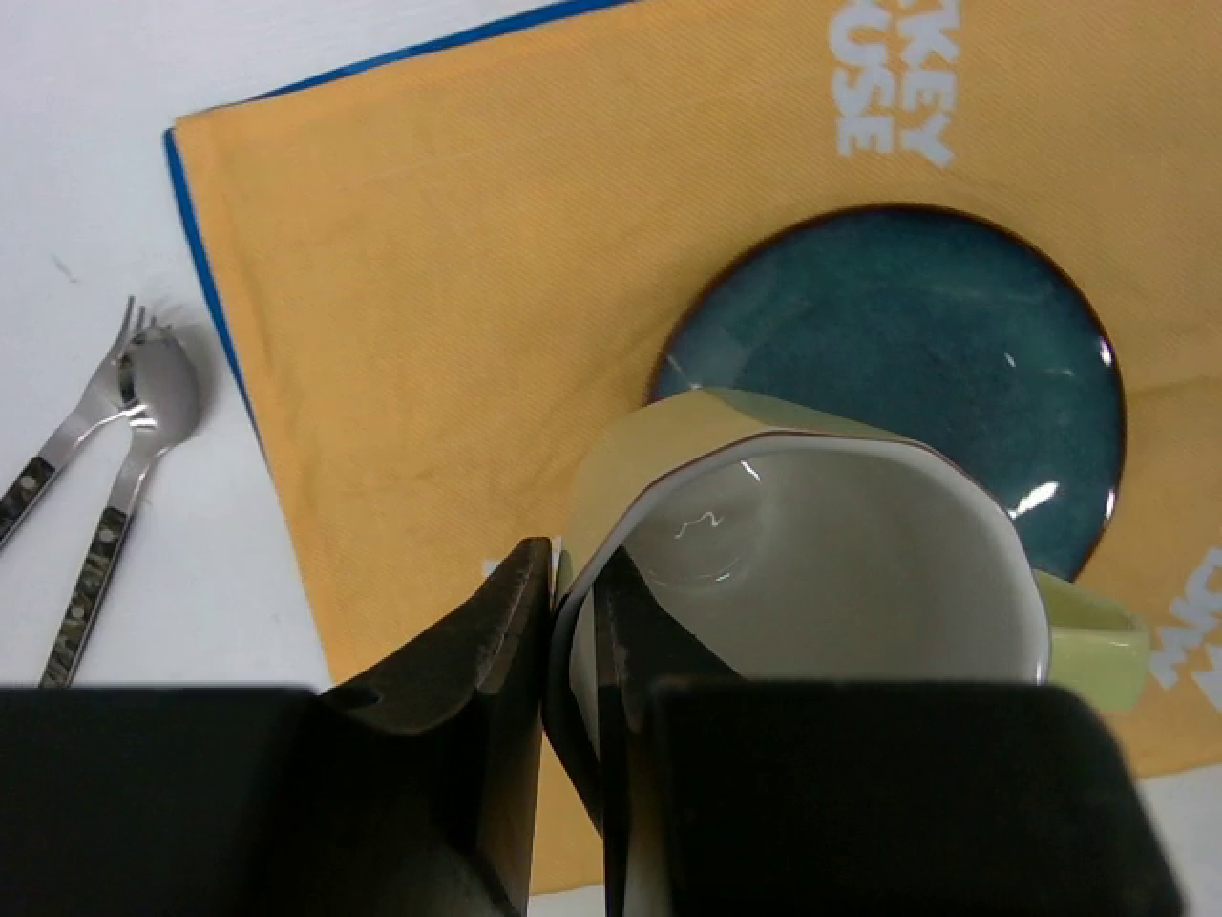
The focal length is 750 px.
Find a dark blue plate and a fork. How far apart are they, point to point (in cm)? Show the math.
Dark blue plate: pixel (919, 323), depth ≈ 33.0 cm
Fork: pixel (100, 405), depth ≈ 35.3 cm
Difference across the image ≈ 38.3 cm
Depth difference = 35.3 - 33.0 = 2.3 cm
Distance = √(difference across the image² + depth difference²) = √(38.3² + 2.3²) = 38.4 cm
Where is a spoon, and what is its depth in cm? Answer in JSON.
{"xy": [159, 386], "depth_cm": 34.2}
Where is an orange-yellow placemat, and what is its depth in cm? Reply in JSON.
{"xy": [461, 239], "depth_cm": 33.6}
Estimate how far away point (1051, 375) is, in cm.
32.6
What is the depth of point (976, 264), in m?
0.32
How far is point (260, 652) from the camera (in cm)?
37.8
